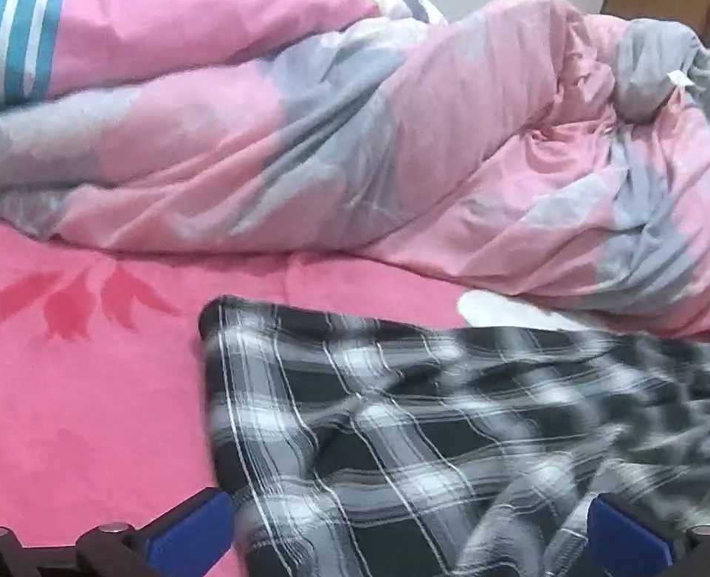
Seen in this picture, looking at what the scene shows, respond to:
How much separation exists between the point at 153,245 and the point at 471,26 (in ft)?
1.177

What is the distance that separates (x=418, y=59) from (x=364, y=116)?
0.276ft

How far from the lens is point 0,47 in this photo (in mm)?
335

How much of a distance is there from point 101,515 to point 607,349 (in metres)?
0.369

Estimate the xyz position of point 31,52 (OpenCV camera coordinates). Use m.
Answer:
(-0.257, -0.193, 0.352)

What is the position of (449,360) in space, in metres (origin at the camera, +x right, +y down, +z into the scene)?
(0.059, 0.045, 0.340)

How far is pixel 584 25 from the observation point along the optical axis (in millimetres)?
606

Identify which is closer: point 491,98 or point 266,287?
point 266,287

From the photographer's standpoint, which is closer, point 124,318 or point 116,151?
point 124,318

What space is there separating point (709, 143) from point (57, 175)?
0.743 meters

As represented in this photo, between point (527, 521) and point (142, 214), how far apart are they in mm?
327

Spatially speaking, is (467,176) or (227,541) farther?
(467,176)

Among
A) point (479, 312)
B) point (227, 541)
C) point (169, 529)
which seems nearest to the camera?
point (169, 529)

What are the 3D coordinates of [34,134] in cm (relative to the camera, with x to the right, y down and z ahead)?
(-25.1, -12.7, 36.6)

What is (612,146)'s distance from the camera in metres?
0.611

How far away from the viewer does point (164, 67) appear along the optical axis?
0.433 meters

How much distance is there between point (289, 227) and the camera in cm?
43.1

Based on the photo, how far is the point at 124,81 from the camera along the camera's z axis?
0.414m

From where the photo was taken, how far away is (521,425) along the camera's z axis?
0.288 m

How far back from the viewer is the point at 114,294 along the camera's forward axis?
0.339 m

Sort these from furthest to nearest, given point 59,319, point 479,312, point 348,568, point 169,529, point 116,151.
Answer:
point 479,312, point 116,151, point 59,319, point 348,568, point 169,529

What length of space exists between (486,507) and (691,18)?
2585mm

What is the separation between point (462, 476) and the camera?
0.773 feet
